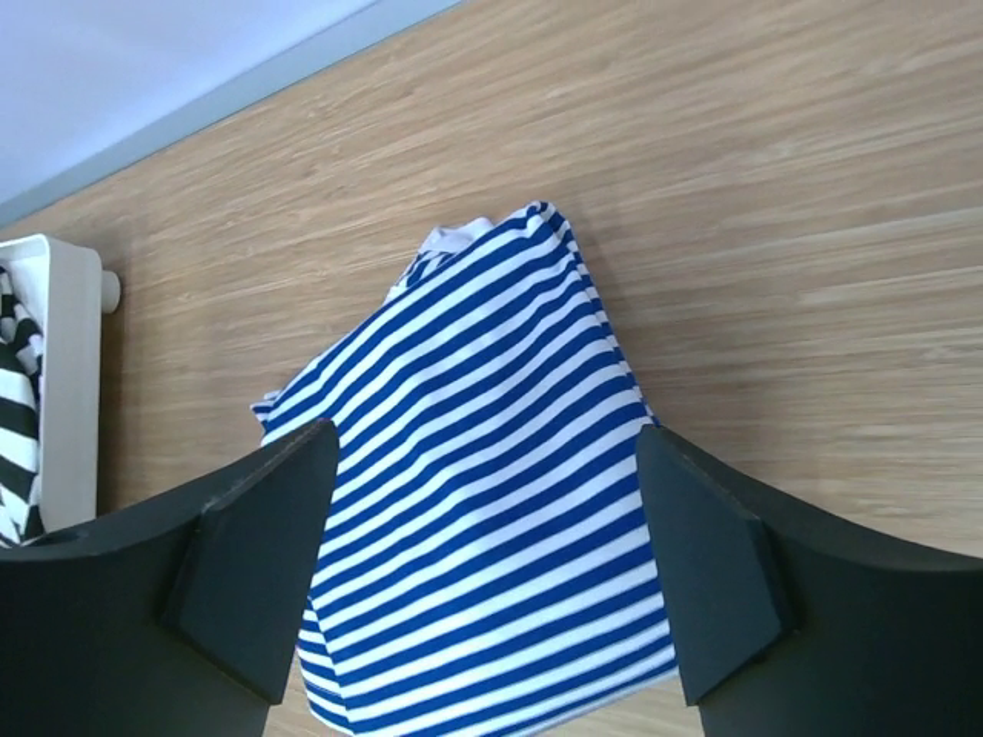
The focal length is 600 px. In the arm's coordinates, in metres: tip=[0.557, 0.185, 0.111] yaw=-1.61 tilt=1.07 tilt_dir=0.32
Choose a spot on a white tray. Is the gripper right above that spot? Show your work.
White tray: pixel (69, 384)
Going straight down, the gripper lands at: (573, 437)
Gap right in the image ≈ -0.353 m
Gap up in the image ≈ 0.027 m
Image right, in the arm's axes = (cos(yaw), sin(yaw)) = (cos(-1.61), sin(-1.61)) = (-0.039, -0.999)
Image up, in the arm's axes = (-sin(yaw), cos(yaw)) = (0.999, -0.039)
Move = gap right × image right + gap up × image up = -0.353 × (-0.039, -0.999) + 0.027 × (0.999, -0.039) = (0.041, 0.352) m
Goal = tip + move = (0.557, 0.185) + (0.041, 0.352) = (0.598, 0.537) m
Length of the move = √(0.041² + 0.352²) = 0.354 m
Lined up (within 0.02 m)? 0.354 ≥ 0.02, so no
